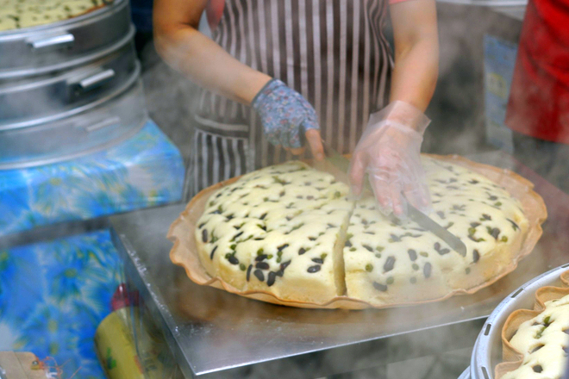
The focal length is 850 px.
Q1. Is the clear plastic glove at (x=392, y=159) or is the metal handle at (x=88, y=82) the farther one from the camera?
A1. the metal handle

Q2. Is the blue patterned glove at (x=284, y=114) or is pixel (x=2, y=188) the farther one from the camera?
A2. pixel (x=2, y=188)

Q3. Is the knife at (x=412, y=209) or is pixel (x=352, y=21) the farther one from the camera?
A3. pixel (x=352, y=21)

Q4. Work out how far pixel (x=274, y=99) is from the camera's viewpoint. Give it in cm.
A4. 132.3 centimetres

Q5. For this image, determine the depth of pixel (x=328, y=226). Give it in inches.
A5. 48.1 inches

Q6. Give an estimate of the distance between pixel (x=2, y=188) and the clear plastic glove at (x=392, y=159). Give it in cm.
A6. 77.1 centimetres

